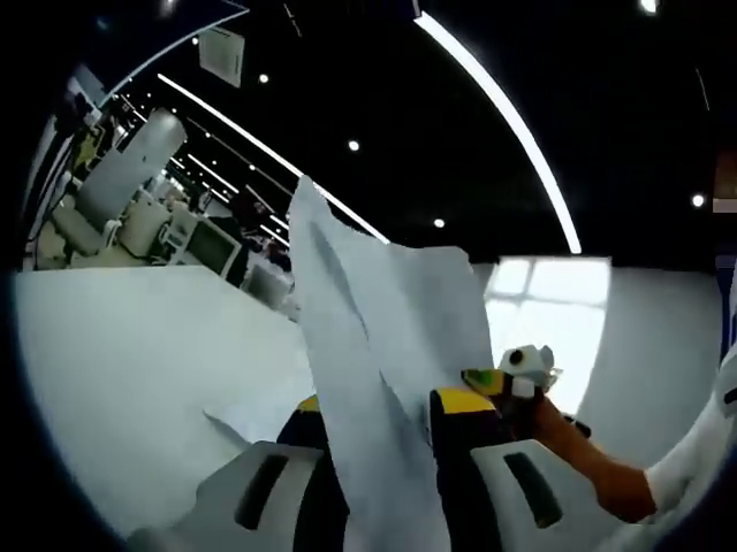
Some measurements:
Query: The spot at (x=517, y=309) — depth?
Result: The depth is 107.9 inches.
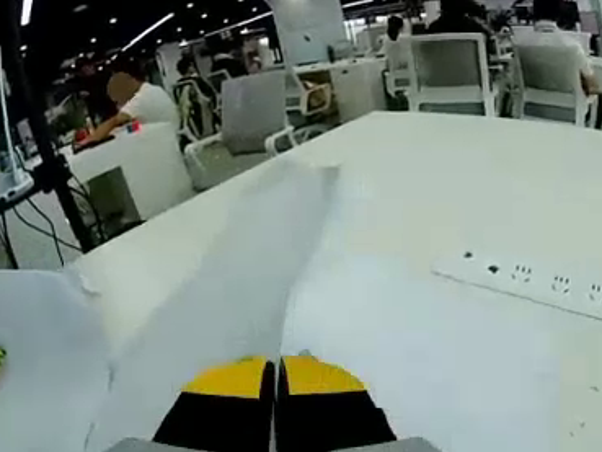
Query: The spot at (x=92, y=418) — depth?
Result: The depth is 8.4 inches.
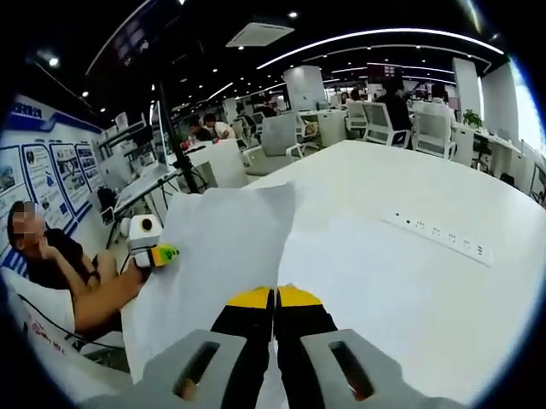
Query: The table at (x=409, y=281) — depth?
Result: The depth is 7.9 inches.
